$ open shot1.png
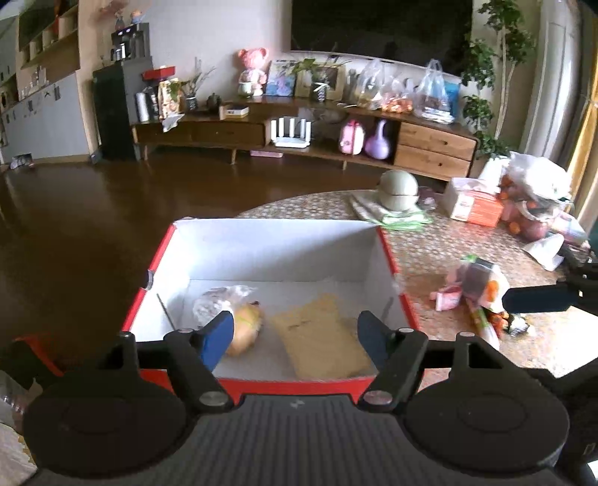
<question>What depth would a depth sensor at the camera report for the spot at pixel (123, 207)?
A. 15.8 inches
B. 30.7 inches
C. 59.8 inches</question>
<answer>C. 59.8 inches</answer>
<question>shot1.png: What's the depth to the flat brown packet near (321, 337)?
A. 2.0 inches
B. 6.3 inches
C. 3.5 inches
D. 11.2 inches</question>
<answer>D. 11.2 inches</answer>
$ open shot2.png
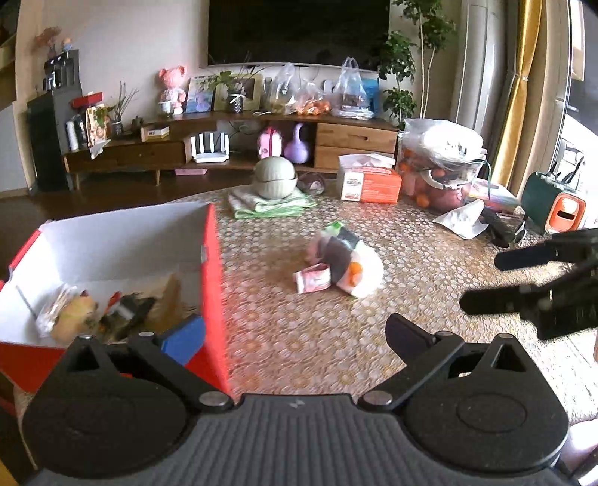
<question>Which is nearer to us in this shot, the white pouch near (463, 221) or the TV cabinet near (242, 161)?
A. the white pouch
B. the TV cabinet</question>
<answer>A. the white pouch</answer>
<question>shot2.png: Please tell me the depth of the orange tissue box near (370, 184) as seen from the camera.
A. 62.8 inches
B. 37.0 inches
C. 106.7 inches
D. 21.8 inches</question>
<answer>D. 21.8 inches</answer>
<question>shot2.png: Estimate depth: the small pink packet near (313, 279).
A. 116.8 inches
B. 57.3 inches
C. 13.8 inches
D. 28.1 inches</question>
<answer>C. 13.8 inches</answer>
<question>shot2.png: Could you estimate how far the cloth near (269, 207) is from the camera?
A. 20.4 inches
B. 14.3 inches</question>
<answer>A. 20.4 inches</answer>
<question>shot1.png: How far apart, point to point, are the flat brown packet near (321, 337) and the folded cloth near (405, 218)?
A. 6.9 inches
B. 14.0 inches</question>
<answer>B. 14.0 inches</answer>
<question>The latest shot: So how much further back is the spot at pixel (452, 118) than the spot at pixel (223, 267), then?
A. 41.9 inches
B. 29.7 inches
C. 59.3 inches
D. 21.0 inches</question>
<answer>A. 41.9 inches</answer>
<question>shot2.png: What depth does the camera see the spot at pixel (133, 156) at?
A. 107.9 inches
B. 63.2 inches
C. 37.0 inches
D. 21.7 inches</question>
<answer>B. 63.2 inches</answer>
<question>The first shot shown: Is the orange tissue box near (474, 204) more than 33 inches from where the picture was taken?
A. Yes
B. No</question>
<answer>B. No</answer>
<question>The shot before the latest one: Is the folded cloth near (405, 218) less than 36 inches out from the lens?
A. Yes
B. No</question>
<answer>A. Yes</answer>
